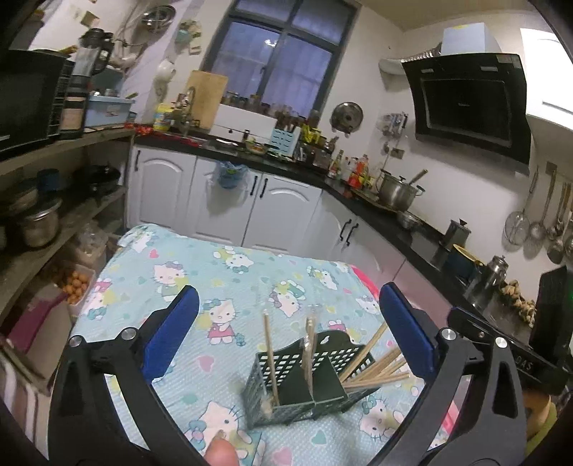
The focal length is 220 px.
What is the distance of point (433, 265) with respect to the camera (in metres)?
0.59

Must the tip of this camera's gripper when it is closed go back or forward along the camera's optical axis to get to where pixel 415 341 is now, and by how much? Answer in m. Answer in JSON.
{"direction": "back", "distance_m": 0.061}

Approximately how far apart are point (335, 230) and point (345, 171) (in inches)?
29.58

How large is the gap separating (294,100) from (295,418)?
2.04m

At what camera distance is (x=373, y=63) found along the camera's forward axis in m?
1.55

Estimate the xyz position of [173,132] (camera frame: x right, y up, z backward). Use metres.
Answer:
(-0.845, 0.721, -1.397)

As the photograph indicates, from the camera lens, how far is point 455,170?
1.01 metres

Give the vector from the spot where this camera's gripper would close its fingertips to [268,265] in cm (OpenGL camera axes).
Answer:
(-5.1, -7.1, -49.0)

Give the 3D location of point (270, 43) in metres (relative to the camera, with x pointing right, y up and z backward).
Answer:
(-0.142, 1.638, -1.448)

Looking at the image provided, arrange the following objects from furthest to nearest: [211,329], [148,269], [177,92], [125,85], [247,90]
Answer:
[247,90] → [177,92] → [125,85] → [148,269] → [211,329]

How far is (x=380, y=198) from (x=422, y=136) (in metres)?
0.62

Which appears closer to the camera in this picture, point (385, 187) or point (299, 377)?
point (299, 377)

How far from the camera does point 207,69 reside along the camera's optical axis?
1411mm

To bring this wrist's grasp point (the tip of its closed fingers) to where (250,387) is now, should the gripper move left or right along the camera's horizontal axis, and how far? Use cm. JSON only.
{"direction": "left", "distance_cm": 4.8}

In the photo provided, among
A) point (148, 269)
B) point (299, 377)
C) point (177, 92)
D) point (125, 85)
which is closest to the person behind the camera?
point (299, 377)

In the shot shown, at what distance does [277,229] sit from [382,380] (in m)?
1.27

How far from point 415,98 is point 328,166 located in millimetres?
913

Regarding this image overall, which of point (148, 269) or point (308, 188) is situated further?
point (308, 188)

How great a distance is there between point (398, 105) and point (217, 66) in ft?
5.27

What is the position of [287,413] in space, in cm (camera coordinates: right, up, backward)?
(0.2, -23.1, -20.3)

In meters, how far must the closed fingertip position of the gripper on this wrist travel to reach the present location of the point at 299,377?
0.20

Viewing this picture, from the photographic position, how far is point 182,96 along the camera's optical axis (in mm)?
1127

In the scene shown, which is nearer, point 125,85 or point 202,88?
point 125,85

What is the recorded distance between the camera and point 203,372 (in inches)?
10.85

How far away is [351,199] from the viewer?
3.679 feet

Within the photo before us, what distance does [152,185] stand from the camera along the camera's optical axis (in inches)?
44.92

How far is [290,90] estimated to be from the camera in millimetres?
1675
